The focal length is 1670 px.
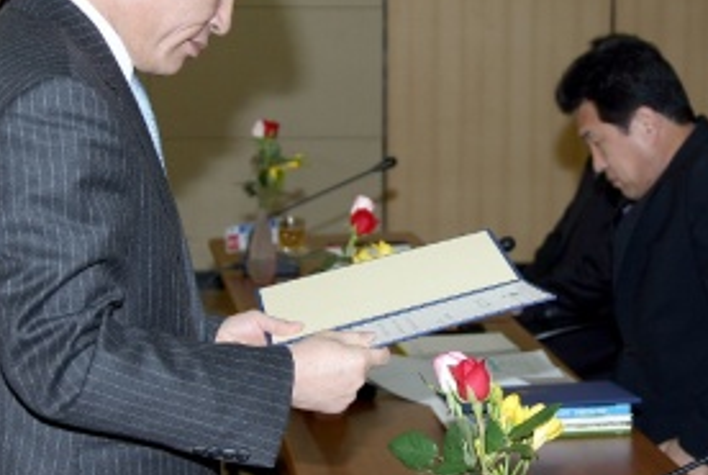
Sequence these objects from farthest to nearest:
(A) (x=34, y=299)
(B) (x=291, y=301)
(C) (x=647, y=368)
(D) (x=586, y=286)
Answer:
(D) (x=586, y=286)
(C) (x=647, y=368)
(B) (x=291, y=301)
(A) (x=34, y=299)

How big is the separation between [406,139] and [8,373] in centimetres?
650

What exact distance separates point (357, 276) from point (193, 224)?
5.36 meters

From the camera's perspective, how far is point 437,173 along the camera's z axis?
815 centimetres

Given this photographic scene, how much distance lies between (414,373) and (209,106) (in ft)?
15.4

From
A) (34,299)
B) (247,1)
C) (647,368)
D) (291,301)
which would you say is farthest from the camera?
(247,1)

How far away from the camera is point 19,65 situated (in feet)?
5.56

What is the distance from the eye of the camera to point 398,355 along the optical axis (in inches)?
141

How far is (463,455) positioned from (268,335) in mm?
426

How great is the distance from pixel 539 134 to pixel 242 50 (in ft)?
4.92

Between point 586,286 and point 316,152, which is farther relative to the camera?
point 316,152

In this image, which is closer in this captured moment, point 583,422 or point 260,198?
point 583,422

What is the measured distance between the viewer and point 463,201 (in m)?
8.20

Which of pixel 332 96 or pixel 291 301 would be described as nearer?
pixel 291 301

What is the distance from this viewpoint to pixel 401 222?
8166mm

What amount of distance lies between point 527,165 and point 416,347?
465cm

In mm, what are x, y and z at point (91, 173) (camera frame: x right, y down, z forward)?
(-253, -62, 1646)

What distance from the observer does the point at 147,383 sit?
1.66 meters

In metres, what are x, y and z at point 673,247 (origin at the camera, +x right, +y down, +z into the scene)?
(0.65, 0.02, 3.36)

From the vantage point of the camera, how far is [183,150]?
793 centimetres

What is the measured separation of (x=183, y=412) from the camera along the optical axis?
5.54 ft

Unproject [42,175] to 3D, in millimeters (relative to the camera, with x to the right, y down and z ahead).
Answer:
(-296, -59, 1628)

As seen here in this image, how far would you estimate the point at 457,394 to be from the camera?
1.83 m
